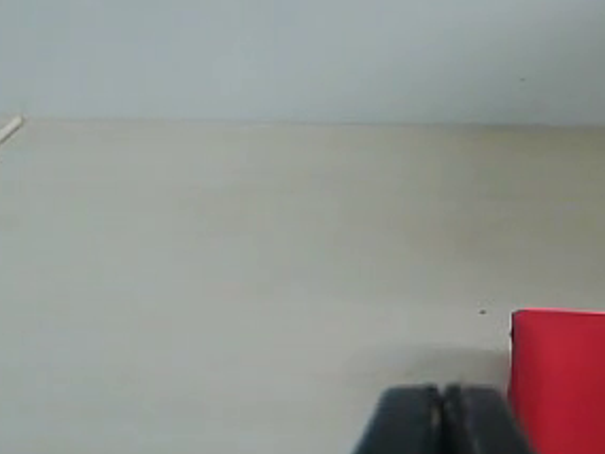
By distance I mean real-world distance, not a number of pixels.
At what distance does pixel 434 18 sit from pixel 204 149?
0.567 feet

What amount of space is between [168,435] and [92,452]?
0.030 meters

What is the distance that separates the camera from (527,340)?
45.1 cm

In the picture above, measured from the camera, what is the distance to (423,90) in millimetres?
693

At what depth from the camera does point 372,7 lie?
0.673 metres

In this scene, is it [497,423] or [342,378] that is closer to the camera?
[497,423]

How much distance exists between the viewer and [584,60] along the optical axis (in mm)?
662

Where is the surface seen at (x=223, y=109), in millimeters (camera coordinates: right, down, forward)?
(-53, -81, 729)

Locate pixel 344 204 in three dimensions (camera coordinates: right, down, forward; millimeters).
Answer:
(25, -13, 613)

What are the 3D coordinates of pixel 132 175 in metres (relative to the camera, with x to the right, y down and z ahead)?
(-0.104, -0.033, 0.668)

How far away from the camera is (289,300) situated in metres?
0.527

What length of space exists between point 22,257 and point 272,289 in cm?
14.3

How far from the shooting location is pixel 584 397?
1.377 ft

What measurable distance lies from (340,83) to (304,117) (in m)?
0.037

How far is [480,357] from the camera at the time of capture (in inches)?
18.48

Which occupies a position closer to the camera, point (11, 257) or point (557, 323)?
point (557, 323)

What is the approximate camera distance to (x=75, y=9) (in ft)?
2.348

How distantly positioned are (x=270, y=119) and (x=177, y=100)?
6.5cm

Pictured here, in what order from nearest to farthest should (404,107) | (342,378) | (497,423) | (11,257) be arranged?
(497,423), (342,378), (11,257), (404,107)

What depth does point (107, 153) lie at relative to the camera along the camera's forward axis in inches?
27.61

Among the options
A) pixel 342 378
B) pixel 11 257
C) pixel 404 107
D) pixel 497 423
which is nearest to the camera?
pixel 497 423

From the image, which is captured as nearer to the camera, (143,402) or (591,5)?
(143,402)

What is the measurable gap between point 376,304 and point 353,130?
0.716ft
